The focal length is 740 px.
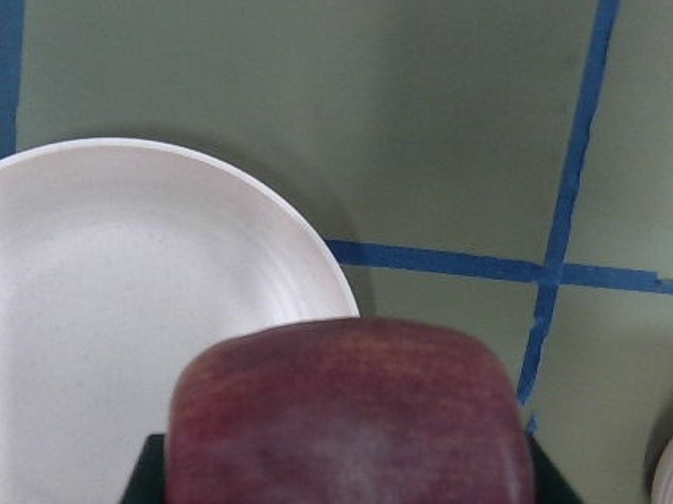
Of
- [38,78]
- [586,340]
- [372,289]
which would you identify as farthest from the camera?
[586,340]

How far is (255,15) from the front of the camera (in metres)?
0.297

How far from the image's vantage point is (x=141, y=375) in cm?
30.3

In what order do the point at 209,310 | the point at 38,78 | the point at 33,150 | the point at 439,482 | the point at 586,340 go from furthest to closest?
1. the point at 586,340
2. the point at 209,310
3. the point at 38,78
4. the point at 33,150
5. the point at 439,482

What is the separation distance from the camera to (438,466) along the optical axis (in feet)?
0.394

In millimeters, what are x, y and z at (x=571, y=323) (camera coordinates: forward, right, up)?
(353, 109, -34)

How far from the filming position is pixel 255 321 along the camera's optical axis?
311 millimetres

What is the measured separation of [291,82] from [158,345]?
0.397 feet

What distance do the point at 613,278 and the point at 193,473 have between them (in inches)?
11.04

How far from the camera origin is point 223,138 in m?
0.301

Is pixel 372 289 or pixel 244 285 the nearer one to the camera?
pixel 244 285

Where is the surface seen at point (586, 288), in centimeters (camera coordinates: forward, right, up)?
(35.2, 11.6, -1.7)

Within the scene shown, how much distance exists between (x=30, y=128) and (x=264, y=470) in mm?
214

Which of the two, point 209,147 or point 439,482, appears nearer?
point 439,482

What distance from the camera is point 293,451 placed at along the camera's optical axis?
0.119m

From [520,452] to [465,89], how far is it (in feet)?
0.725

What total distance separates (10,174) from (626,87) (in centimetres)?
26.1

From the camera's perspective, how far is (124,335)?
299 millimetres

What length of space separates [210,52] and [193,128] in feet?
0.099

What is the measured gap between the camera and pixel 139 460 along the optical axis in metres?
0.135

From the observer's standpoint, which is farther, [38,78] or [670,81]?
[670,81]

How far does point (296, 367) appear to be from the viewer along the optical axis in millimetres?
131

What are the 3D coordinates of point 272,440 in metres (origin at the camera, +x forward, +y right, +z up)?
(0.120, -0.011, -0.031)
